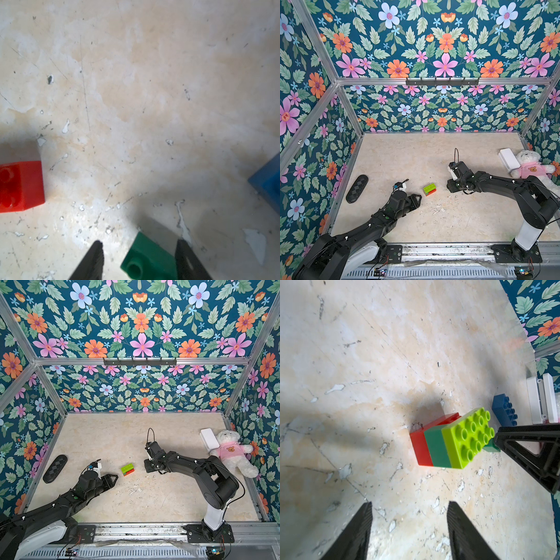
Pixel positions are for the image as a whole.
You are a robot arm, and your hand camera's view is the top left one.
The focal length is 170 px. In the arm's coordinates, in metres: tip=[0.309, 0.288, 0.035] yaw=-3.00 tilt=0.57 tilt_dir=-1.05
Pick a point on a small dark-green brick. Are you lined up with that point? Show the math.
Small dark-green brick: pixel (149, 271)
Going straight down, the gripper lands at: (137, 244)
Offset right in the image ≈ 0.007 m
Offset up in the image ≈ -0.011 m
Image right, in the arm's axes = (cos(yaw), sin(yaw)) = (cos(-3.00), sin(-3.00)) = (-0.990, -0.141)
Image up, in the arm's axes = (-sin(yaw), cos(yaw)) = (0.141, -0.990)
Move = offset right × image right + offset up × image up = 0.007 × (-0.990, -0.141) + (-0.011) × (0.141, -0.990) = (-0.008, 0.010) m
New position = tip + move = (0.309, 0.288) + (-0.008, 0.010) = (0.301, 0.298) m
Distance to move = √((-0.008)² + 0.010²) = 0.013 m
Lined up (within 0.02 m)? 0.013 < 0.02, so yes
